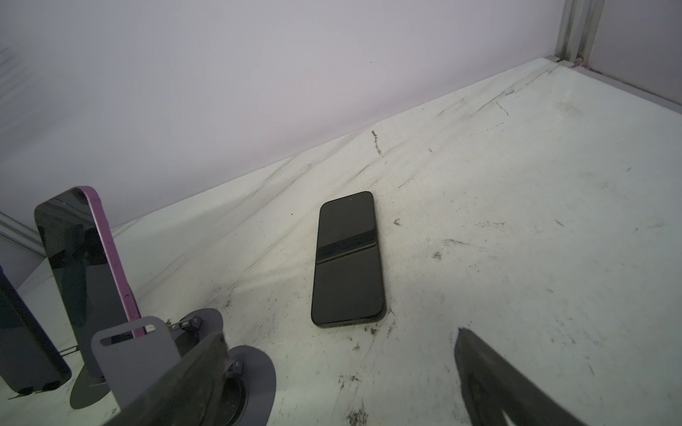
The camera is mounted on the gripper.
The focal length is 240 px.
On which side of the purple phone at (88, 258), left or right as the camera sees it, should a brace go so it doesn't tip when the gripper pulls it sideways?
right

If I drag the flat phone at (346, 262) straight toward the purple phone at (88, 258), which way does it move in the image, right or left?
left

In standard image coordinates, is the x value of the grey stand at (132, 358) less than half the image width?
yes

